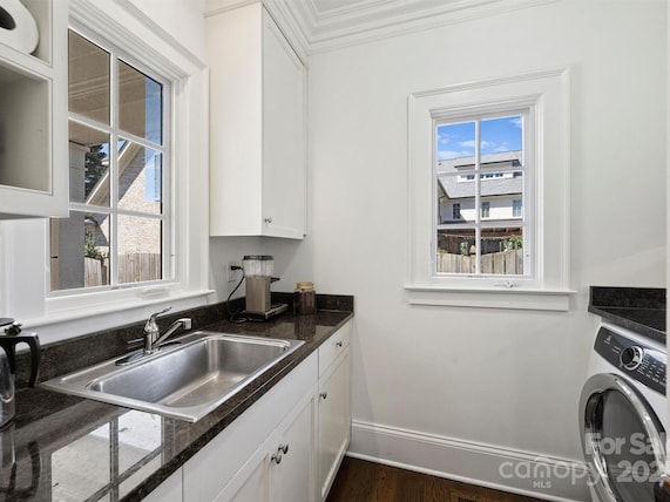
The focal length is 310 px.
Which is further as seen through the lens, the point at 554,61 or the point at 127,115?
the point at 554,61

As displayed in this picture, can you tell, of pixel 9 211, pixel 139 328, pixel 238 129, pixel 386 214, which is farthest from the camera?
pixel 386 214

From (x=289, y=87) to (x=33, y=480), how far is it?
1891mm

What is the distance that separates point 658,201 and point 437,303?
3.74 ft

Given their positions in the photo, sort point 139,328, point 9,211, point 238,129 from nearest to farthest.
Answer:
point 9,211, point 139,328, point 238,129

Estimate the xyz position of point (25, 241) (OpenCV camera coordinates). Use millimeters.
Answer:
(-930, -30, 923)

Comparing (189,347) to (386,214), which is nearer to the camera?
(189,347)

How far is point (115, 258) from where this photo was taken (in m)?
1.30

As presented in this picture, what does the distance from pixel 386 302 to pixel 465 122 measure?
1174mm

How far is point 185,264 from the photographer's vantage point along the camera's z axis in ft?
5.12

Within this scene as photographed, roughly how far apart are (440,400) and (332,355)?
2.45 feet

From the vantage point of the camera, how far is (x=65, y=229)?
3.70ft

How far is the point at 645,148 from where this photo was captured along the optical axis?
1.53 meters

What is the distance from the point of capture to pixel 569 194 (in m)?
1.61

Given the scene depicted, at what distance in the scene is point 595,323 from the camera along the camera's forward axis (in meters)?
1.59

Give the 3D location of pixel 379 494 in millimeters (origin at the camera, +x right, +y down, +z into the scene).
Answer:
(233, 1280, 1643)

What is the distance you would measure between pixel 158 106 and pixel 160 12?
39 centimetres

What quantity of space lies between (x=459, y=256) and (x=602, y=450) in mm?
1042

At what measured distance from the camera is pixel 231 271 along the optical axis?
185 centimetres

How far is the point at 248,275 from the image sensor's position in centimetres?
180

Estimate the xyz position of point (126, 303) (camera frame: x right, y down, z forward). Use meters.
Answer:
(-0.84, 0.21, 1.24)

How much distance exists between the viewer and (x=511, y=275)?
1802 millimetres

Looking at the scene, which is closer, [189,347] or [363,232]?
[189,347]
